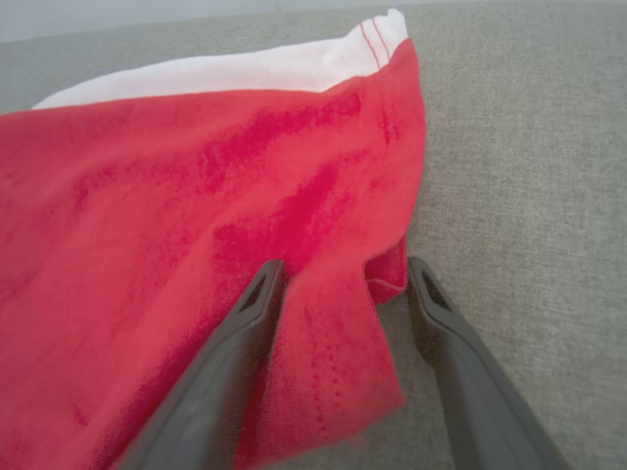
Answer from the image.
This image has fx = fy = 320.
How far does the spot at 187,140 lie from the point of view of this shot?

Roughly 144 millimetres.

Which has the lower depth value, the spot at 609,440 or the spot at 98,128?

The closer one is the spot at 609,440.

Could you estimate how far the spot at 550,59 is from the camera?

It's 141 millimetres away.

